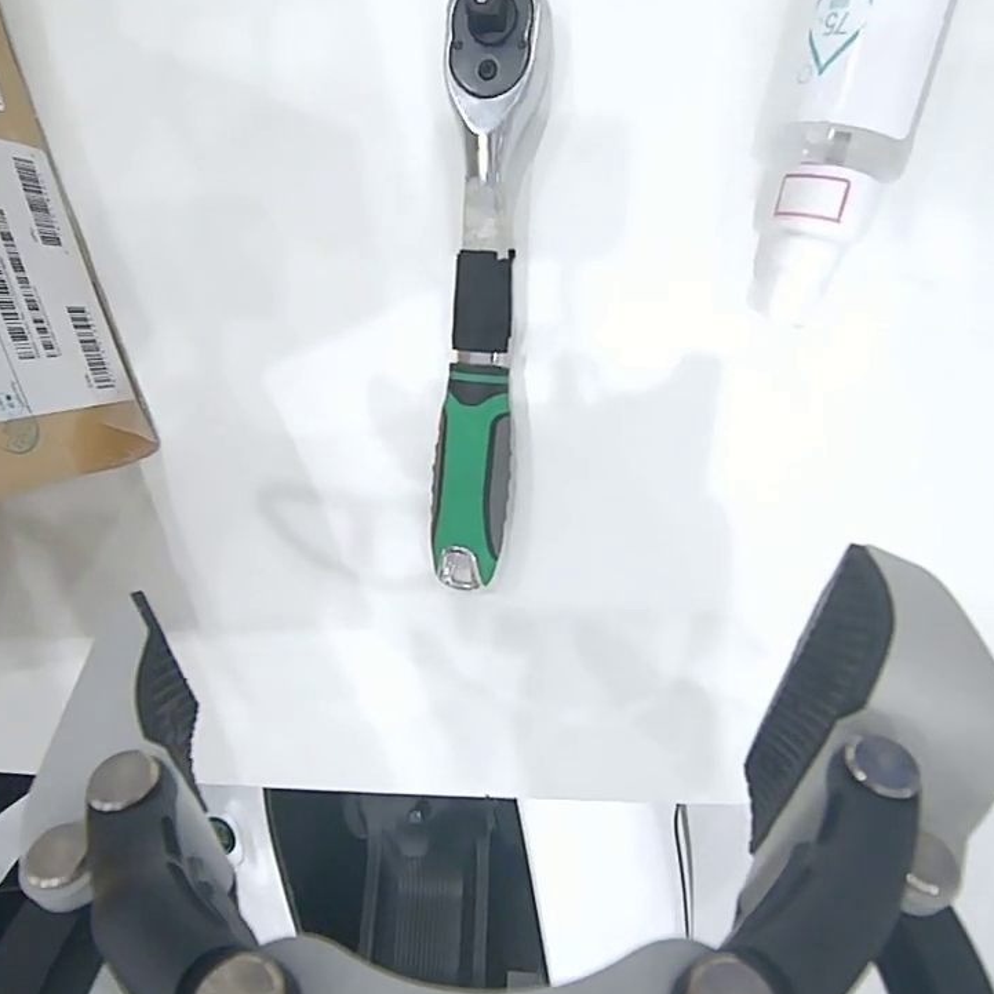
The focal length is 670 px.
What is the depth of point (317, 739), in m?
0.33
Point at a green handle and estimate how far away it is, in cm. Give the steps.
Pixel: (472, 476)
Edges: (464, 588), (480, 365)
Apparent size = sqrt((480 - 464)^2 + (588 - 365)^2) = 224 px
Real size ≈ 8.6 cm
Depth = focal length * real size / apparent size = 670 * 8.6 / 224 = 25.7 cm
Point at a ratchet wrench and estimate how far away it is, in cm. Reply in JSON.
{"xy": [497, 31], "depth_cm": 18.6}
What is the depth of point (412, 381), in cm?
26.1
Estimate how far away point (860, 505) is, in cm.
24.1
